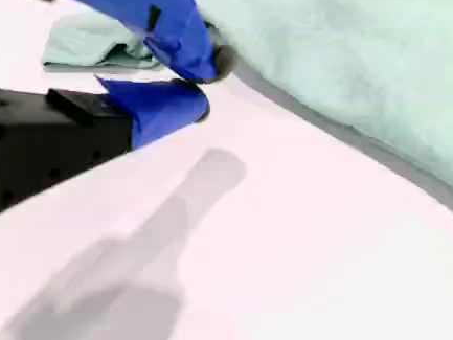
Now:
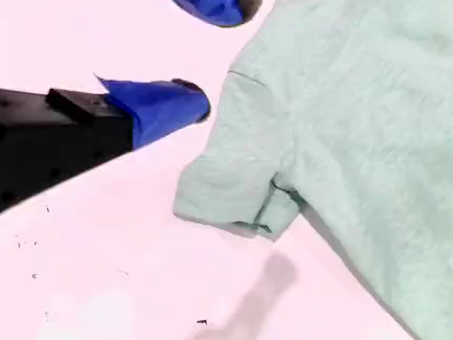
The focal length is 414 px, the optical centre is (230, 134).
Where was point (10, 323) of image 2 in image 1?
out of view
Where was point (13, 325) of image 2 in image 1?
out of view
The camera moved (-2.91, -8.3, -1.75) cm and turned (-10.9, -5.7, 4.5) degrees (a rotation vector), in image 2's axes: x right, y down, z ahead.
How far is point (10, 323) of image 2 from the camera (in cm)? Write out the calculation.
In image 1: out of view, so can't triangulate
Estimated depth ~ 26.2 cm
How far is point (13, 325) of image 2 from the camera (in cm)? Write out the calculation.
In image 1: out of view, so can't triangulate
Estimated depth ~ 26.0 cm
